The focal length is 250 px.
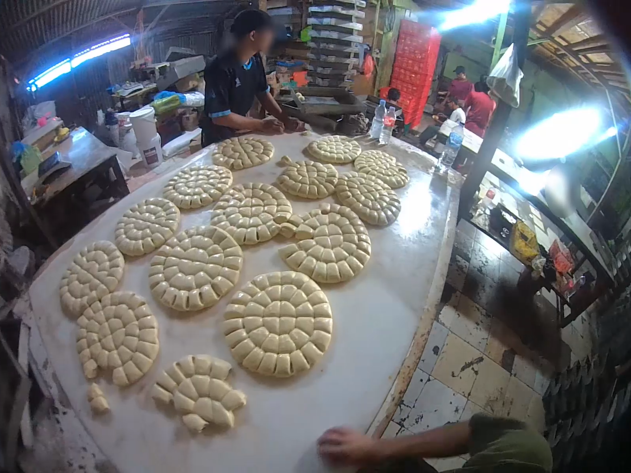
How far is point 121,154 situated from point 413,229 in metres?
2.83

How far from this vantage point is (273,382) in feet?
1.48

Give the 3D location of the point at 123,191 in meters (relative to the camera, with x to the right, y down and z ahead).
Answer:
(-1.405, -0.342, 1.388)

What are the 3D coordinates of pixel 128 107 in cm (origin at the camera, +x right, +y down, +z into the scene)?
(-294.1, -213.2, 268.0)

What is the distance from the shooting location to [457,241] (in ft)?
7.21

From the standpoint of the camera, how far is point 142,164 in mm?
2295

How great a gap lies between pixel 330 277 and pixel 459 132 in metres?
1.16

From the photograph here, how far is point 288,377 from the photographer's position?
0.46 meters

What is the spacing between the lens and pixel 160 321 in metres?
0.49

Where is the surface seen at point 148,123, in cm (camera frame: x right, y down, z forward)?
(-184.2, -130.4, 208.4)

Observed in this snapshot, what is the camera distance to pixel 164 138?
2516 millimetres

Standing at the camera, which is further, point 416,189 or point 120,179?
point 120,179

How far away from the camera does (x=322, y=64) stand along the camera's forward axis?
201.3cm

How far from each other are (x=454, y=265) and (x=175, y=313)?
214.0cm

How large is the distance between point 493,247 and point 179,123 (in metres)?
4.16

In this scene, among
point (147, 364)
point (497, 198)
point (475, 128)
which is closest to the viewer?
point (147, 364)

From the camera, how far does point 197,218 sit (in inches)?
28.85

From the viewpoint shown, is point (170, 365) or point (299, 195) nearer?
point (170, 365)

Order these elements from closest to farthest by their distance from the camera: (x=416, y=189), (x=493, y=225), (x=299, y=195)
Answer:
1. (x=299, y=195)
2. (x=416, y=189)
3. (x=493, y=225)

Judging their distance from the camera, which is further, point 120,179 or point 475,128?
point 475,128

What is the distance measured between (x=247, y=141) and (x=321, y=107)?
510mm

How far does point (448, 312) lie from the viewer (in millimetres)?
1633

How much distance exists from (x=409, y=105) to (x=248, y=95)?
3563 millimetres
